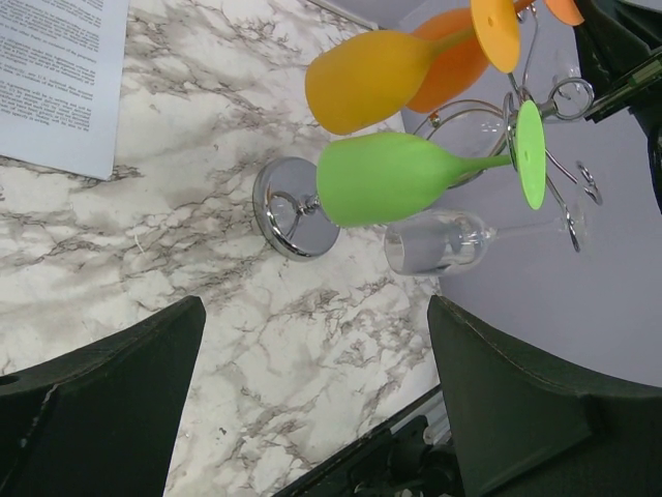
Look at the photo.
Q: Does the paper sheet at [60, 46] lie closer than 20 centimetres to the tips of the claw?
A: no
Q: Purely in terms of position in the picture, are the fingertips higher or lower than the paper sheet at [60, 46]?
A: lower
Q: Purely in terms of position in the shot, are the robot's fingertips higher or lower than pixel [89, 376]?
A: higher
